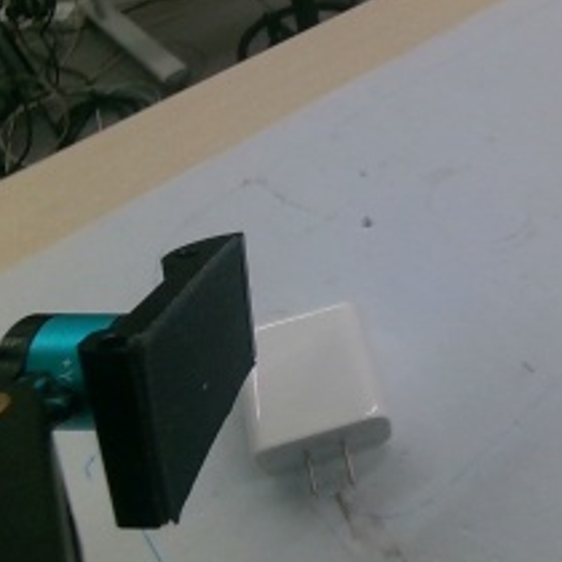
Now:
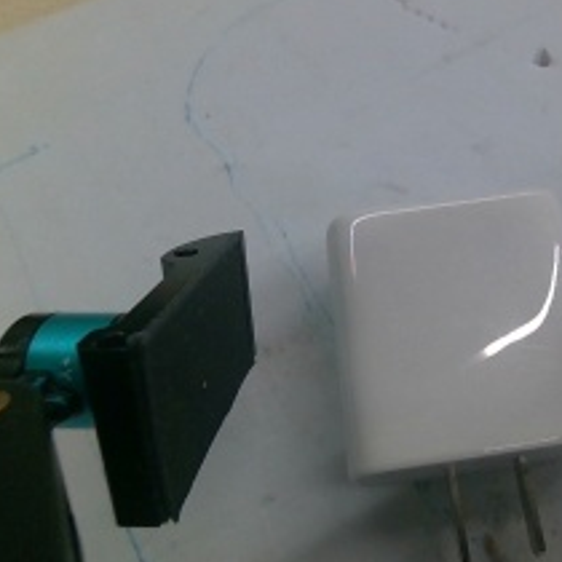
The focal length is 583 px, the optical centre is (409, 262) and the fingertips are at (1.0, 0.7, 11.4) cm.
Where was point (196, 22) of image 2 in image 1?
[157, 229]
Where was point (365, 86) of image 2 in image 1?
[261, 254]
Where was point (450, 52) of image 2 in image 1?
[311, 225]
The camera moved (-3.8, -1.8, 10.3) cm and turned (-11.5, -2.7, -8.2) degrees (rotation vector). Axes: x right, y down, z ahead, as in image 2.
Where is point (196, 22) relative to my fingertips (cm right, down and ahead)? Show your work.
In image 1: (157, 229)
Lens distortion: small
Without the rotation = (157, 229) rotated by (11.5, 2.7, 8.2) degrees = (196, 76)
Shift in y = 76 - 22 = 54 px
Pixels from centre = 76 - 262 = -186 px
Depth = (focal length × move down - pixels from centre × move ahead) / shift = (583 × (-1.8) - (-186) × 10.3) / 54 = (-1049.4 - (-1915.8)) / 54 = 866.4 / 54 = 16.0 cm
Right of the camera = (x - centre x) × depth / focal length = (196 - 409) × 16.0 / 583 = -5.8 cm
Down from the camera = (y - centre y) × depth / focal length = (22 - 262) × 16.0 / 583 = -6.6 cm
From the fingertips = (right, down, depth) - fingertips = (-5.8, -6.6, 16.0) - (1.0, 0.7, 11.4) = (-6.8, -7.3, 4.6) cm
Is that point where the fingertips would close? no
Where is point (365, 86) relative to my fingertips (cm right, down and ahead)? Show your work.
In image 1: (261, 254)
Lens distortion: small
Without the rotation = (261, 254) rotated by (11.5, 2.7, 8.2) degrees = (298, 116)
Shift in x = 298 - 365 = -67 px
Pixels from centre = 298 - 409 = -111 px
Depth = (focal length × move right - pixels from centre × move ahead) / shift = (583 × (-3.8) - (-111) × 10.3) / (-67) = (-2215.4 - (-1143.3)) / (-67) = -1072.1 / (-67) = 16.0 cm
Right of the camera = (x - centre x) × depth / focal length = (365 - 409) × 16.0 / 583 = -1.2 cm
Down from the camera = (y - centre y) × depth / focal length = (86 - 262) × 16.0 / 583 = -4.8 cm
From the fingertips = (right, down, depth) - fingertips = (-1.2, -4.8, 16.0) - (1.0, 0.7, 11.4) = (-2.2, -5.5, 4.6) cm
Is that point where the fingertips would close? no
